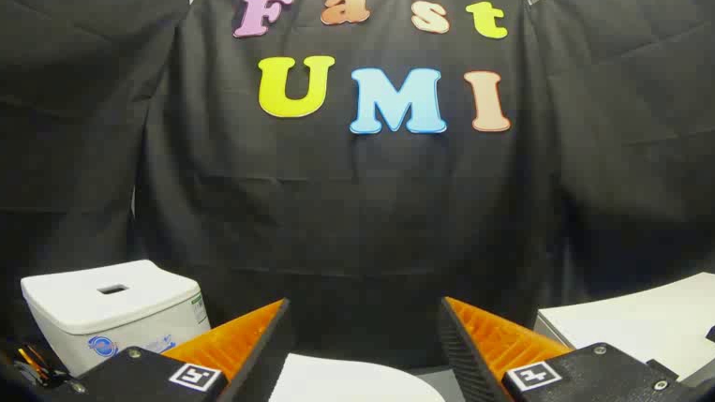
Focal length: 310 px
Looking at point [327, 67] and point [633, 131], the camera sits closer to point [633, 131].
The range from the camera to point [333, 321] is 1.055m.
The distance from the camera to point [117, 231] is 0.851m.
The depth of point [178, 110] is 1.079m.
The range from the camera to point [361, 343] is 1.059m.
